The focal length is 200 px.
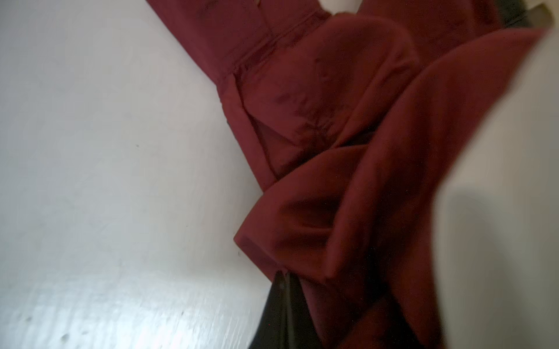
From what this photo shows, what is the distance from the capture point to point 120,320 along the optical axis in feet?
0.332

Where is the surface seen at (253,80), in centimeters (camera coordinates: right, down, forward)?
(-1.7, -4.8, 11.3)

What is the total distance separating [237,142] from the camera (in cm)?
11.4

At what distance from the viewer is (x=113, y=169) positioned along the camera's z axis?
0.101 meters

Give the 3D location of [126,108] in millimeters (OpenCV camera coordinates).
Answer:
(-82, -30, 102)

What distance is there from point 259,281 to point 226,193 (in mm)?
59

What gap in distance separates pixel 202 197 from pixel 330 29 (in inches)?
4.57

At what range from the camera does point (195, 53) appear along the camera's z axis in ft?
0.360

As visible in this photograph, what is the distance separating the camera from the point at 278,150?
110 mm

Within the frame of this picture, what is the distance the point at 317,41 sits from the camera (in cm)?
11.1

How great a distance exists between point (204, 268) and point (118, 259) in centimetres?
4.3

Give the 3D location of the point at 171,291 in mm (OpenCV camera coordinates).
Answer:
(-63, 64, 110)

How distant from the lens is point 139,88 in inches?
4.09

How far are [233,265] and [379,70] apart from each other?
13.5 centimetres

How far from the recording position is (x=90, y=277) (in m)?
0.097

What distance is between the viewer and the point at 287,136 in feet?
0.355

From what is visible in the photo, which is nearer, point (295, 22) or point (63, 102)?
point (63, 102)

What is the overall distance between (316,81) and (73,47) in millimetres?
122

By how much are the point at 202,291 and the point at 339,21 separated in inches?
6.58
